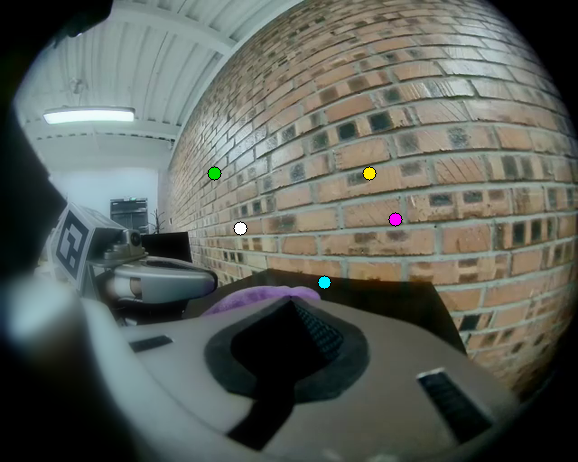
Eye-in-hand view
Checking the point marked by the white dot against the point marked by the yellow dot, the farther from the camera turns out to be the point marked by the white dot.
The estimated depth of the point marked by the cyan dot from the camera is 279 mm.
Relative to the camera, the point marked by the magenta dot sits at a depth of 215 mm.
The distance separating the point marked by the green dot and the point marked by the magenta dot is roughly 758 mm.
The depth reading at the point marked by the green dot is 619 mm.
